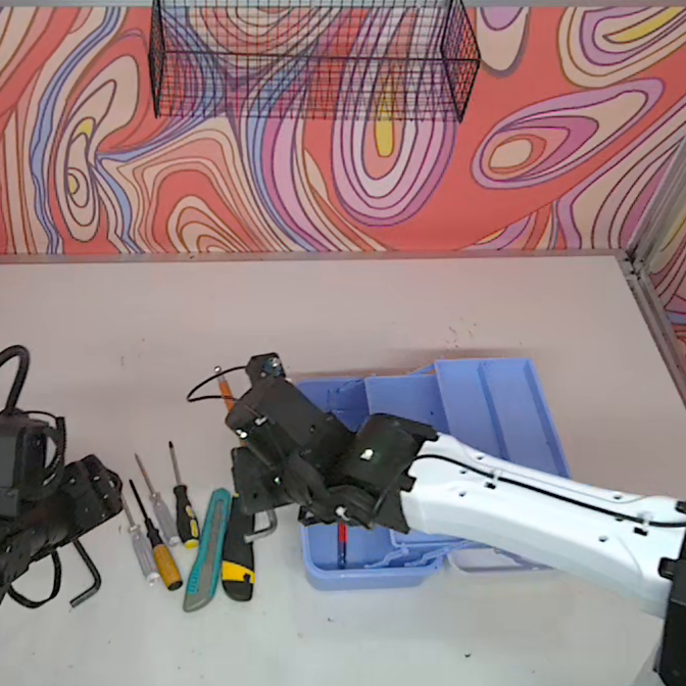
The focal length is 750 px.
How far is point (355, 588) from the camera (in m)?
0.887
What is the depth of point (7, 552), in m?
0.572
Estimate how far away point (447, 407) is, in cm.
89.6
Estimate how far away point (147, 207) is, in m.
1.206
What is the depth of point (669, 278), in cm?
122.7
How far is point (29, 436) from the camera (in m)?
0.639
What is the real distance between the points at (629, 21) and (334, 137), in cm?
41.7
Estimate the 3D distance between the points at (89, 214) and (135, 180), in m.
0.104
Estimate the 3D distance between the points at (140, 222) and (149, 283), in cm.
10.4
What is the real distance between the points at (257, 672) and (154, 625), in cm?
13.1
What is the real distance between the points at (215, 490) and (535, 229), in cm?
71.2
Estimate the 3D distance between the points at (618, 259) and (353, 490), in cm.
92.4
